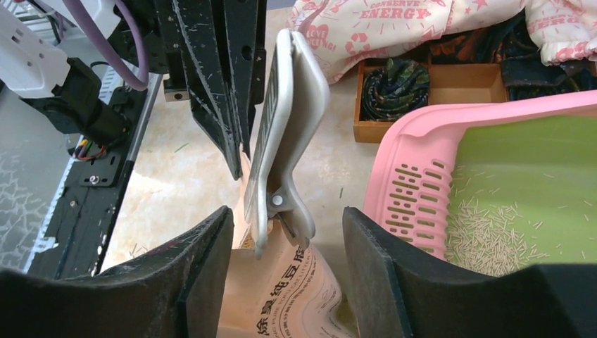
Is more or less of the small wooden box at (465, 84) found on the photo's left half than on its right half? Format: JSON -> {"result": "less"}
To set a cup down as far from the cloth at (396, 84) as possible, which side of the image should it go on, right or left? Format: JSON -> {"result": "left"}
